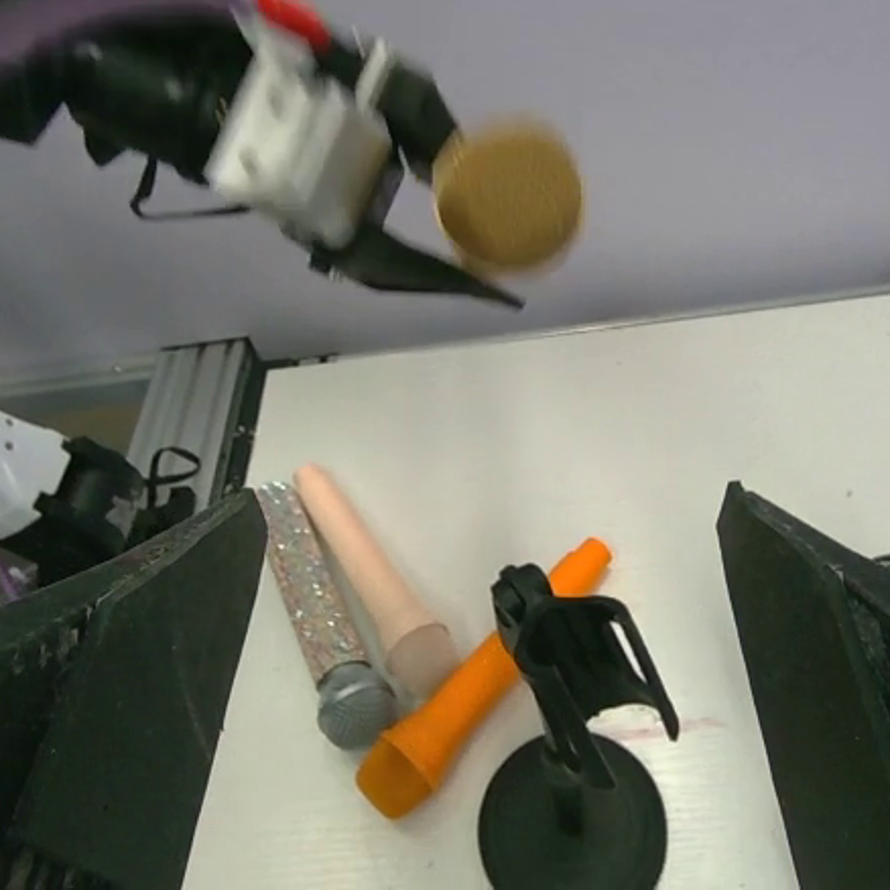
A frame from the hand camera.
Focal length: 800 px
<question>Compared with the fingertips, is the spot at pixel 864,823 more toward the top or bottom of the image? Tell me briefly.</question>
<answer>The spot at pixel 864,823 is closer to the bottom edge than the fingertips.</answer>
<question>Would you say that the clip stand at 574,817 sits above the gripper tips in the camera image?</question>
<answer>No.</answer>
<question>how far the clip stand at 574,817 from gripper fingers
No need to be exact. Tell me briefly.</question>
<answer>The gap from the gripper tips to the clip stand at 574,817 is around 385 mm.</answer>
